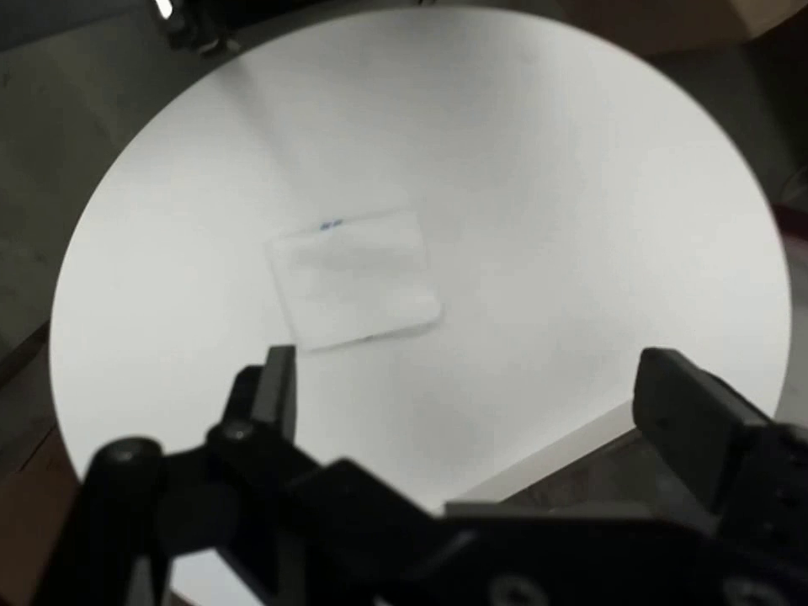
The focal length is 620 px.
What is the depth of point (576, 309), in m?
0.74
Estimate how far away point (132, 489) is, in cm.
9.8
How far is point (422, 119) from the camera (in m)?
0.68
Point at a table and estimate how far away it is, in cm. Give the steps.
Position in the image: (615, 211)
Opposite edges: (78, 222), (789, 291)
Size in pixels = √((789 - 78)² + (291 - 222)²) = 714 px
Real size ≈ 83.5 cm
Distance from the camera = focal length · real size / size in pixels = 620 · 83.5 / 714 = 72.5 cm
